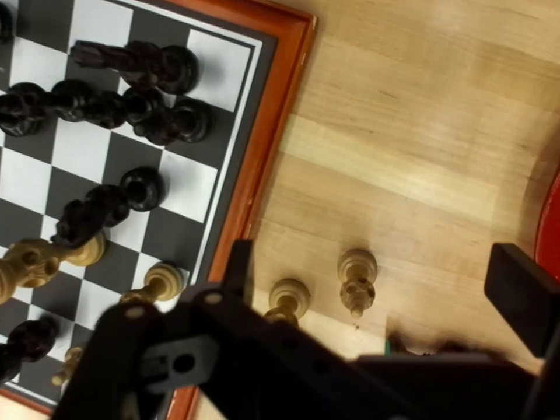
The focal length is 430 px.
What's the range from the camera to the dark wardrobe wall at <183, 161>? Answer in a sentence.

No dark wardrobe wall in view, so I can't say.

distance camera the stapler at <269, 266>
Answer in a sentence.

No stapler in view, so I can't say.

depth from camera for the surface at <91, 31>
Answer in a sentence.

I'd say 28.3 centimeters.

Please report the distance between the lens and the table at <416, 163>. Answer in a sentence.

The table at <416, 163> sits about 27.6 centimeters away.

